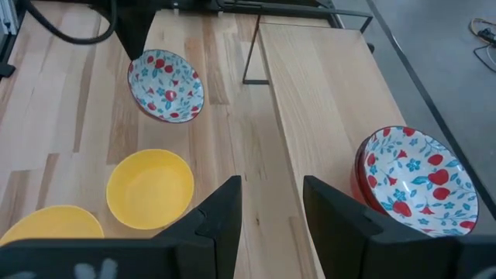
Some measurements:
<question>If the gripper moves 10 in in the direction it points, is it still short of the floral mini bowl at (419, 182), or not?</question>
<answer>No.</answer>
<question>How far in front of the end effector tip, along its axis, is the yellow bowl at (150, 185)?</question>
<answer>About 25.4 cm.</answer>
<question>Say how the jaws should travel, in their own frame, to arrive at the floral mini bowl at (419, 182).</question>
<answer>18.4 cm to the right, 8.8 cm down and 15.3 cm forward.</answer>
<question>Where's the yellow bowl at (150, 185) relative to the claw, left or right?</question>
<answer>Left.</answer>
